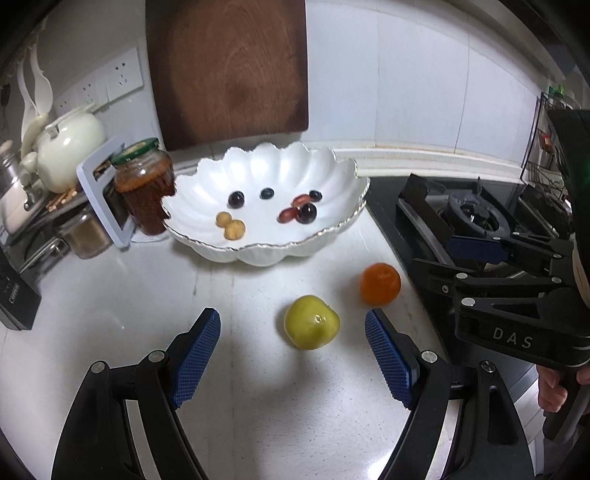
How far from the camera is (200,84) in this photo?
27.6 cm

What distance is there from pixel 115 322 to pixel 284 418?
237 mm

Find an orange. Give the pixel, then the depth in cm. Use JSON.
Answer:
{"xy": [380, 283], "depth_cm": 20.9}

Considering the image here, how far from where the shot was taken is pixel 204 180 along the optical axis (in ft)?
1.146

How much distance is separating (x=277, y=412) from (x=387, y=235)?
0.842 feet

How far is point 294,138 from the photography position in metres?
0.405

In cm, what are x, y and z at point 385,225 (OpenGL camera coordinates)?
(13.6, 3.6, -31.0)

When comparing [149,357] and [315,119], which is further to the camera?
[315,119]

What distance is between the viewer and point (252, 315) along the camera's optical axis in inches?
8.95

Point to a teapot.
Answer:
[70, 142]

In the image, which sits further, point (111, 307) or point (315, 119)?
point (315, 119)

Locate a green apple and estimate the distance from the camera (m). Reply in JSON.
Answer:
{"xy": [312, 322], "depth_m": 0.175}

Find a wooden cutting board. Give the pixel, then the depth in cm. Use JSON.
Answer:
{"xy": [229, 70], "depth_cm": 26.9}

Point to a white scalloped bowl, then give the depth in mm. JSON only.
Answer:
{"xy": [332, 166], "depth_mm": 354}

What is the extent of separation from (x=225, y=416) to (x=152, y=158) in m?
0.334

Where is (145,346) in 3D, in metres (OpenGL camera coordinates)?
(-0.164, -0.107, -0.198)

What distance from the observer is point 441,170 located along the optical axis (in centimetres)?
46.0

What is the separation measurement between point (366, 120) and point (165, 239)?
435mm

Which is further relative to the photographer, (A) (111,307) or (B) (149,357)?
(A) (111,307)

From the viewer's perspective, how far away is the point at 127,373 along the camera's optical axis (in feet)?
0.202

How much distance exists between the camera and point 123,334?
8.11 inches

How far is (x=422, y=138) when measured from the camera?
418mm

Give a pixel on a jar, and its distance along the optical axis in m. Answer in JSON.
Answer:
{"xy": [145, 186], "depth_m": 0.264}
